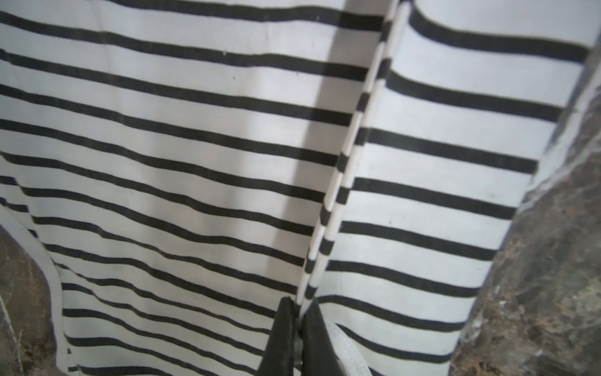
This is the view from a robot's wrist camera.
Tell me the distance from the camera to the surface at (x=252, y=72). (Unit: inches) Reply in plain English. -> The surface at (x=252, y=72) sits about 3.6 in away.
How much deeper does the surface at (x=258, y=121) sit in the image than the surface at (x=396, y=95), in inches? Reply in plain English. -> The surface at (x=258, y=121) sits 0.9 in further back.
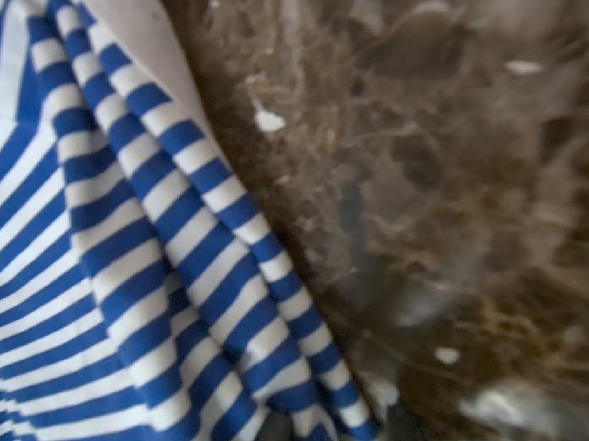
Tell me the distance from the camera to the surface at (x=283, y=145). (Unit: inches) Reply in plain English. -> The surface at (x=283, y=145) sits about 3.5 in away.
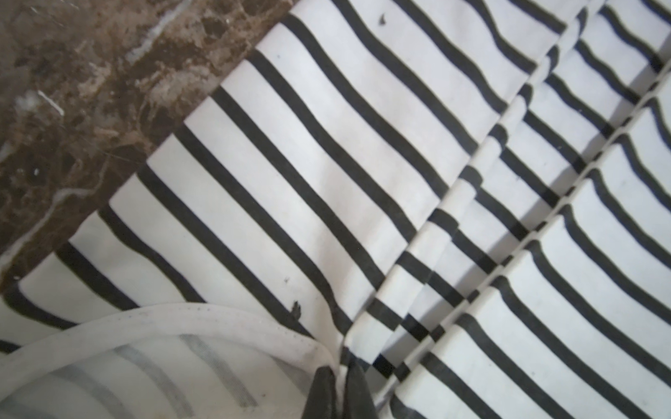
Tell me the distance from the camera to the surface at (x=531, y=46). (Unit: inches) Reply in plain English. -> The surface at (x=531, y=46) sits about 4.2 in away.
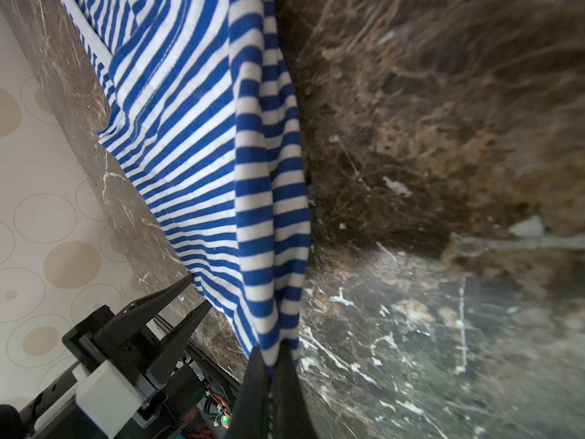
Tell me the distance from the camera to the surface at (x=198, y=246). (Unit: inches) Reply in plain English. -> The surface at (x=198, y=246) sits about 7.8 in away.
